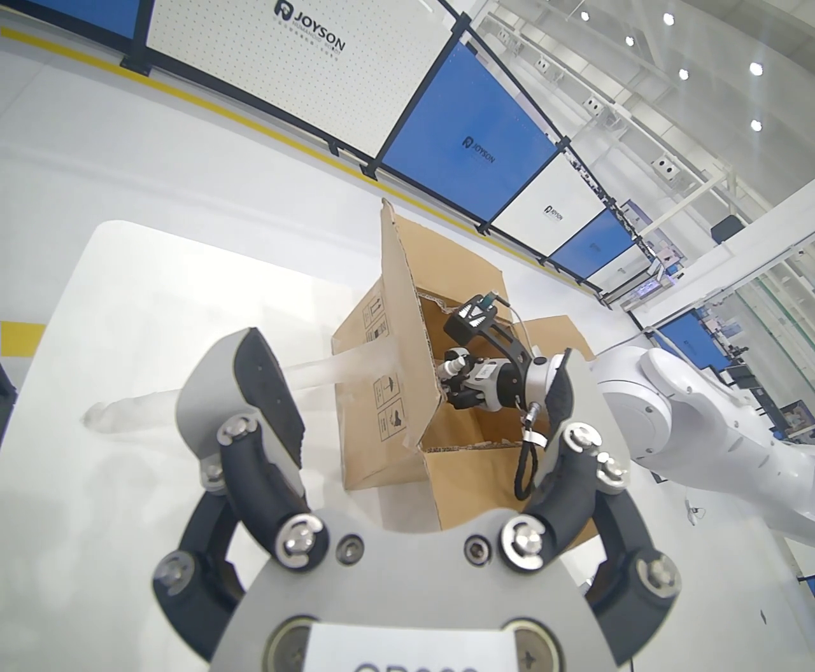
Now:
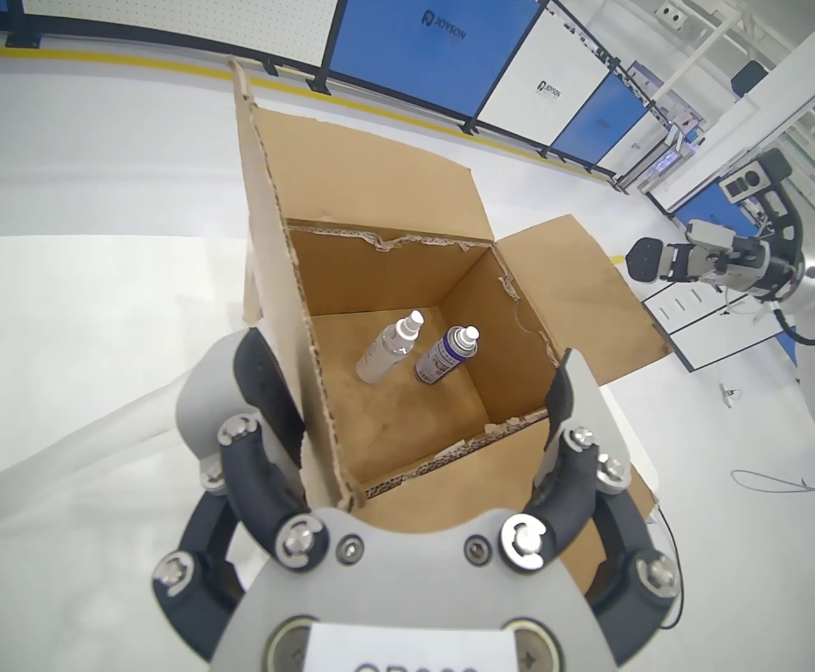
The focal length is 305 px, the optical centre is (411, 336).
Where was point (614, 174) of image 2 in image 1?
[600, 290]
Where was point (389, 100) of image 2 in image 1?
[422, 194]
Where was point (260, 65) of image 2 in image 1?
[326, 144]
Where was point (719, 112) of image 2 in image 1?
[699, 253]
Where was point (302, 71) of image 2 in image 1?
[358, 157]
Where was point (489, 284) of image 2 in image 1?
hidden
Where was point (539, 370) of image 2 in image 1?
hidden
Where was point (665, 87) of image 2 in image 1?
[652, 225]
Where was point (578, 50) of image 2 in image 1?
[581, 186]
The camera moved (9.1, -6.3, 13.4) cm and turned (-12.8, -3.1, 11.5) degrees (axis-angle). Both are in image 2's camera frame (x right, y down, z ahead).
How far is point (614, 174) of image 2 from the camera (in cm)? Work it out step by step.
In image 1: (600, 290)
Lens distortion: small
With the camera's turn undone = (600, 290) rotated by (12.8, 3.1, -11.5) degrees = (618, 170)
Parallax in x = 618 - 614 = 4 px, too small to triangulate
Depth ~ 401.1 cm
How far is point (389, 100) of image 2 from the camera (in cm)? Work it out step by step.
In image 1: (422, 194)
Lens distortion: too large to triangulate
Depth ~ 222.8 cm
